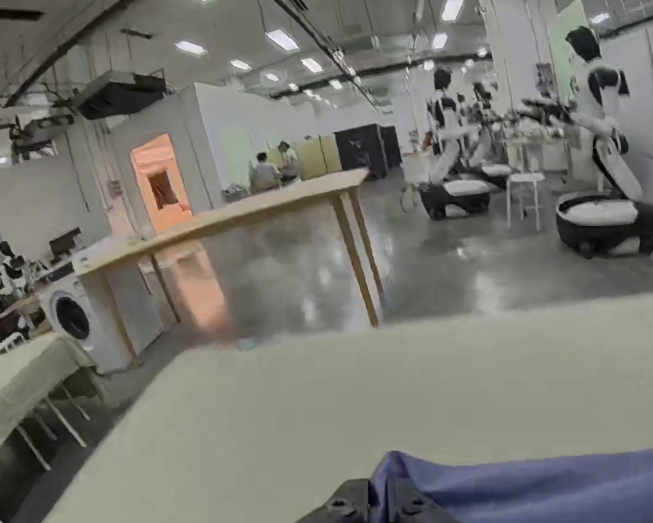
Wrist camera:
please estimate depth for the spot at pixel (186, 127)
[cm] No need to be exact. about 629 cm
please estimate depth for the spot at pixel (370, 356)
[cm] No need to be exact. about 72 cm
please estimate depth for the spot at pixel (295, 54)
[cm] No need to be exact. about 703 cm
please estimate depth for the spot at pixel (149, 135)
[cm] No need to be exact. about 649 cm
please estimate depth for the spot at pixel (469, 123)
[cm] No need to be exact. about 313 cm
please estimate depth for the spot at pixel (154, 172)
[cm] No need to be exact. about 686 cm
